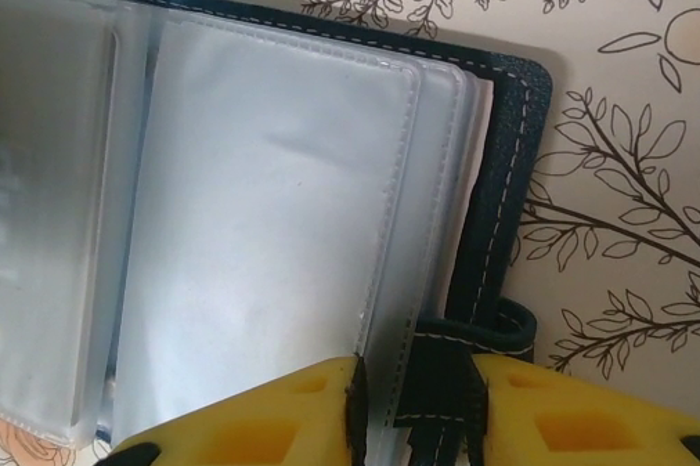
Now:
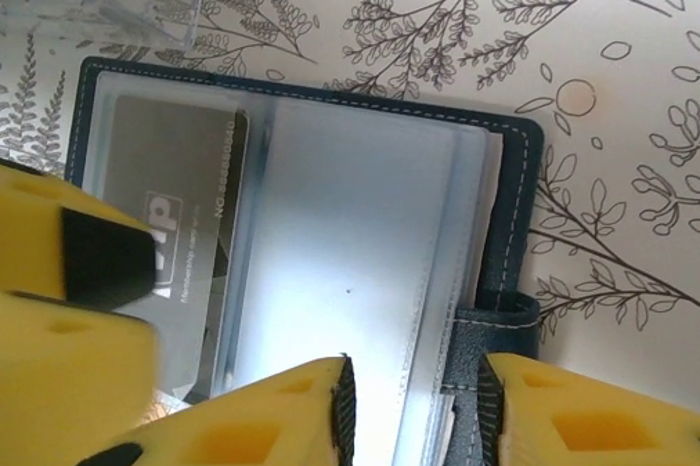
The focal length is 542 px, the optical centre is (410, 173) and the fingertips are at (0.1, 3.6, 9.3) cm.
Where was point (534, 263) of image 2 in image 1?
[605, 270]
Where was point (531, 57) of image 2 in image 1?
out of view
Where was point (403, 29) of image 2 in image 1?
out of view
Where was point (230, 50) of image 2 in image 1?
out of view
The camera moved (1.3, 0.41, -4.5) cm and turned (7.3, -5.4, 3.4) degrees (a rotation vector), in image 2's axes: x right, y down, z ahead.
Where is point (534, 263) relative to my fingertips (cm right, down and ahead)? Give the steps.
Match in image 1: (605, 270)
Lens distortion: small
Corrected for the turn = (605, 270) rotated by (-7.3, 5.4, -3.4) degrees = (680, 335)
Disparity in x = 680 − 534 = 146 px
Pixels from centre = 680 − 410 = 270 px
Depth = (focal length × move right − pixels from centre × move ahead) / disparity = (542 × 1.3 − 270 × (-4.5)) / 146 = (704.6 − (-1215)) / 146 = 1919.6 / 146 = 13.1 cm
Right of the camera = (x − centre x) × depth / focal length = (534 − 410) × 13.1 / 542 = 3.0 cm
Down from the camera = (y − centre y) × depth / focal length = (263 − 173) × 13.1 / 542 = 2.2 cm
Offset = (right, down, depth) − fingertips = (3.0, 2.2, 13.1) − (0.1, 3.6, 9.3) = (2.9, -1.4, 3.8) cm
Is that point where the fingertips would close? no
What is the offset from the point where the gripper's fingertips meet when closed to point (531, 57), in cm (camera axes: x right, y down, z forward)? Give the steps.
Match in image 1: out of view, so can't triangulate
Depth ≈ 13.2 cm
Right of the camera = (x − centre x) × depth / focal length = (531 − 410) × 13.2 / 542 = 2.9 cm
Down from the camera = (y − centre y) × depth / focal length = (57 − 173) × 13.2 / 542 = -2.8 cm
Offset = (right, down, depth) − fingertips = (2.9, -2.8, 13.2) − (0.1, 3.6, 9.3) = (2.8, -6.4, 3.9) cm
Is that point where the fingertips would close? no
